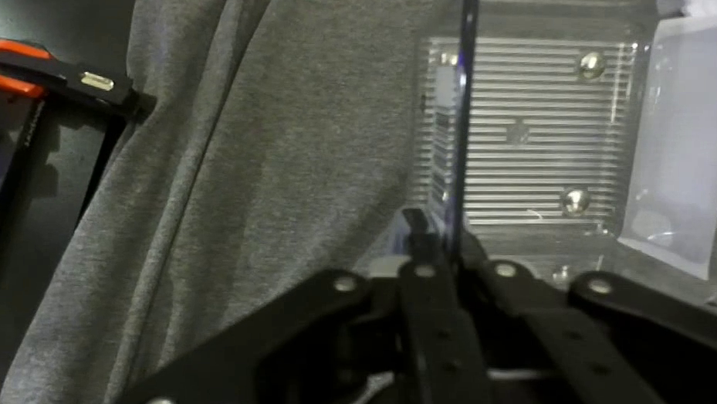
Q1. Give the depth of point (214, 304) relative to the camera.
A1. ~12 in

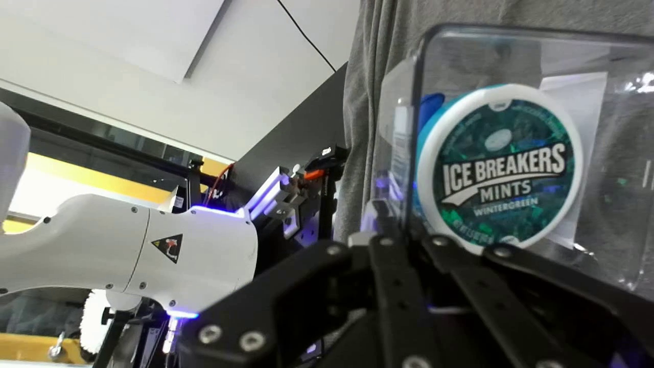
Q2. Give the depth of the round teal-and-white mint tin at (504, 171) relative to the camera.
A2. ~6 in

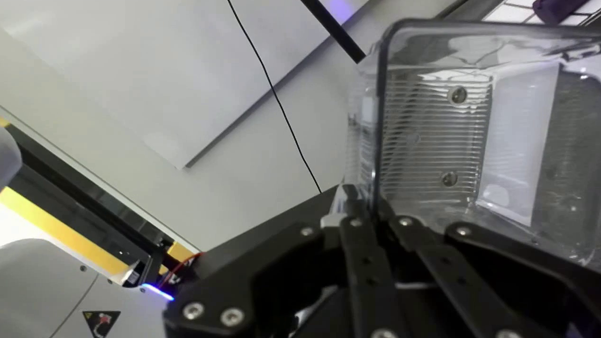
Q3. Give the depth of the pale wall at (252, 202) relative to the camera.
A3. ~49 in

